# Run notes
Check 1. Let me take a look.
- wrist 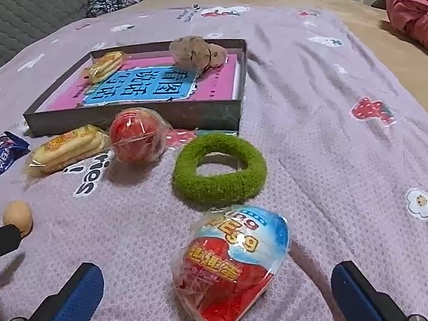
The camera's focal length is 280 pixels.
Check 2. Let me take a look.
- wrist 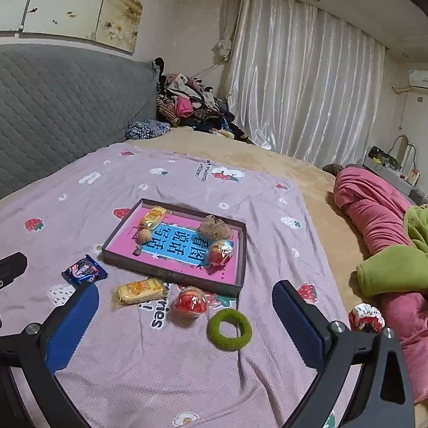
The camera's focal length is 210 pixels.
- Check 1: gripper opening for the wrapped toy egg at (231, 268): 1.8 inches.
